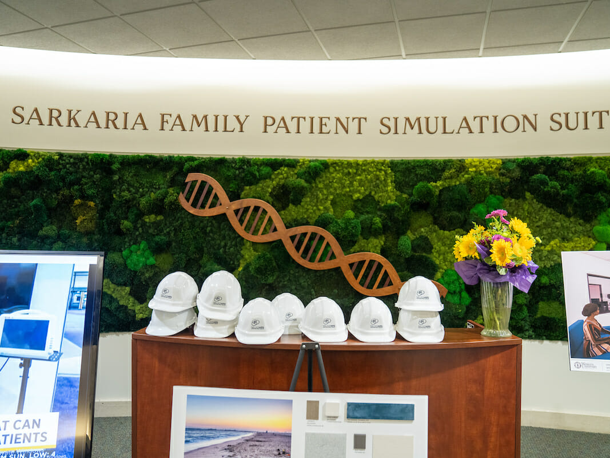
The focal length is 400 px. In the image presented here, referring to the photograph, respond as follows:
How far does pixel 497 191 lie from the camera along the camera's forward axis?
10.9ft

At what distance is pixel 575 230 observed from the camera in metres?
3.25

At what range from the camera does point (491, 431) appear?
6.52ft

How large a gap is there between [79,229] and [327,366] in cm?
251

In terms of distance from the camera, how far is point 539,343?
10.9ft

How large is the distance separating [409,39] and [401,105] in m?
0.55

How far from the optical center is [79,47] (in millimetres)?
3345

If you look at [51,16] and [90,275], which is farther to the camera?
[51,16]

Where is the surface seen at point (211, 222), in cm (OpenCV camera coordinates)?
(-79, -5, 339)

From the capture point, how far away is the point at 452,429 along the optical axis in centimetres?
199

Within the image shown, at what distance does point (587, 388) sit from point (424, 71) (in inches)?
118

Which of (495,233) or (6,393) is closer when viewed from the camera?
(6,393)

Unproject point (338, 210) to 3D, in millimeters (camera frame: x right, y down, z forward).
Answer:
(290, -155, 3417)

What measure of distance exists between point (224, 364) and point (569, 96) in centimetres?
346

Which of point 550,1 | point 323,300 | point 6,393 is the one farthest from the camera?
point 550,1

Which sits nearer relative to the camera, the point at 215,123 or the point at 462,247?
the point at 462,247

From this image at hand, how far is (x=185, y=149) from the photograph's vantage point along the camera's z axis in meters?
3.50

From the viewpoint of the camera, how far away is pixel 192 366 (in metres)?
2.00

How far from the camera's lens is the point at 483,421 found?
199 centimetres

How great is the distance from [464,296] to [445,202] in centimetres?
79

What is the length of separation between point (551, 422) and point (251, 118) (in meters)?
3.61

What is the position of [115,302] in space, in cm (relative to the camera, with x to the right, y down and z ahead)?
(-161, 62, 339)

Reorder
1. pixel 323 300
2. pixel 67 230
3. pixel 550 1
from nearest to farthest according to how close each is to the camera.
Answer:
pixel 323 300
pixel 550 1
pixel 67 230
